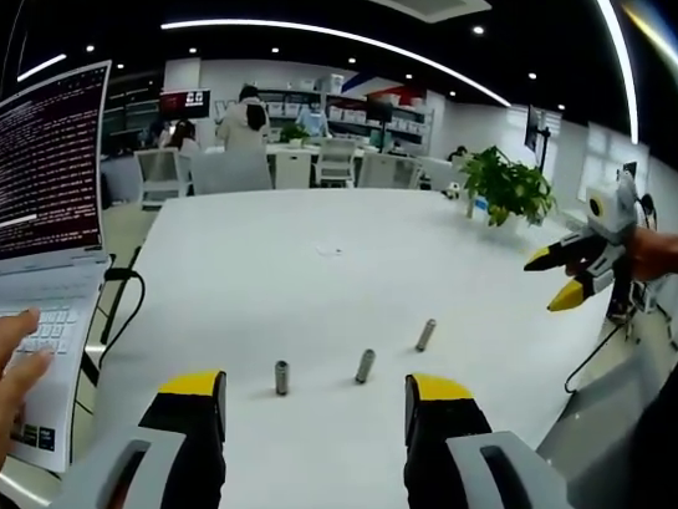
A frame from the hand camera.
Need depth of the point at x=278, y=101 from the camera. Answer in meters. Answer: Around 4.736 meters
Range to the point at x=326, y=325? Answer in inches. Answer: Around 16.0 inches
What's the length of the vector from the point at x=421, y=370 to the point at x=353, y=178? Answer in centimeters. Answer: Around 299.8 centimeters
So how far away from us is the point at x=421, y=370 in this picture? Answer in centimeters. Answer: Around 33.9 centimeters
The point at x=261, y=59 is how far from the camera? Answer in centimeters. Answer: Around 450.0 centimeters
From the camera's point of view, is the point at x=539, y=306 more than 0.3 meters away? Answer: Yes
